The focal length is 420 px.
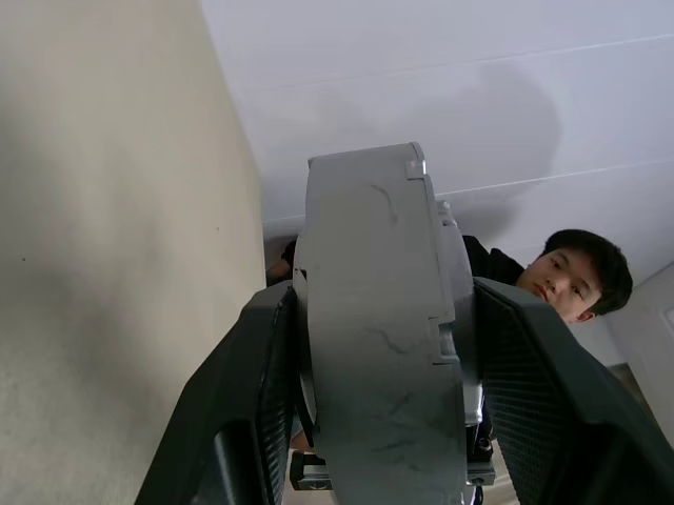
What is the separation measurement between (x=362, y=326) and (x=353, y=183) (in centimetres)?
3.8

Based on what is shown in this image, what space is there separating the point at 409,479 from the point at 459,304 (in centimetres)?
3.7

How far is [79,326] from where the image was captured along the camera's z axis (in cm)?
19.5

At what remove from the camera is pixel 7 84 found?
17.5 cm

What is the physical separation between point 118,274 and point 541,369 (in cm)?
23.5

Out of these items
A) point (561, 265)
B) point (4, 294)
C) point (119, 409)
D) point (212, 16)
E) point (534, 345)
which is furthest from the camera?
point (561, 265)

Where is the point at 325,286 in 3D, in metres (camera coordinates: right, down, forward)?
(-0.002, 0.006, 0.082)

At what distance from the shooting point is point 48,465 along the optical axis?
0.163 m

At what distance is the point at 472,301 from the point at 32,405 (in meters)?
0.171

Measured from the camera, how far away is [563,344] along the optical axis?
0.066 meters

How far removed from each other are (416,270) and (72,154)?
0.208m

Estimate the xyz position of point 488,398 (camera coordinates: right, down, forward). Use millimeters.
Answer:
(31, 29, 85)

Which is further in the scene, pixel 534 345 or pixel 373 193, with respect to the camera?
pixel 373 193

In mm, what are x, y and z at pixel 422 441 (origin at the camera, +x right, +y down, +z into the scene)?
(17, 36, 80)

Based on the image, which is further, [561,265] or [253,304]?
[561,265]

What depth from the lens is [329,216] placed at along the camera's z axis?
94 mm

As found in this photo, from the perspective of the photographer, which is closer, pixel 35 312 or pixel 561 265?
pixel 35 312

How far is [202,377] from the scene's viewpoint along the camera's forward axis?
6.7 cm

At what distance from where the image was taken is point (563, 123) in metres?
0.871

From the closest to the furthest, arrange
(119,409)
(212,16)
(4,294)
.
(4,294) → (119,409) → (212,16)

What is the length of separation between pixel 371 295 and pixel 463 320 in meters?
0.021

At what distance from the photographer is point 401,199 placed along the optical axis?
95 mm

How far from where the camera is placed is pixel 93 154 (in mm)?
233
